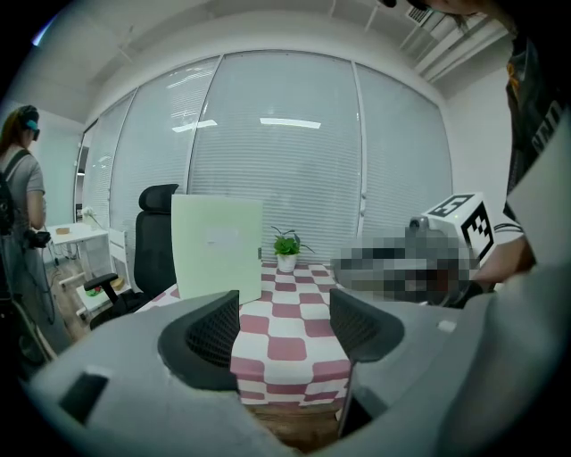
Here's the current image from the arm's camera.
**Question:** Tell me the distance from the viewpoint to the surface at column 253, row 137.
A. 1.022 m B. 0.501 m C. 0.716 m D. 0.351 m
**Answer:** C

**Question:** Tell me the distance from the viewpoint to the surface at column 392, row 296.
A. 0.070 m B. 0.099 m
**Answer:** B

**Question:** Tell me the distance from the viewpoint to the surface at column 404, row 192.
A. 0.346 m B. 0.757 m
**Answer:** B

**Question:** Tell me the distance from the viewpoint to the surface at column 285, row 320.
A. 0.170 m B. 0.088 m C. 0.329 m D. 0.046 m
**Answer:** C

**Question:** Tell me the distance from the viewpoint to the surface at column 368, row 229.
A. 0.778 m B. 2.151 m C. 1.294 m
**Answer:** A

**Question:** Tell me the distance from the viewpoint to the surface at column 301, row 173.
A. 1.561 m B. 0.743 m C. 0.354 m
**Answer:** B

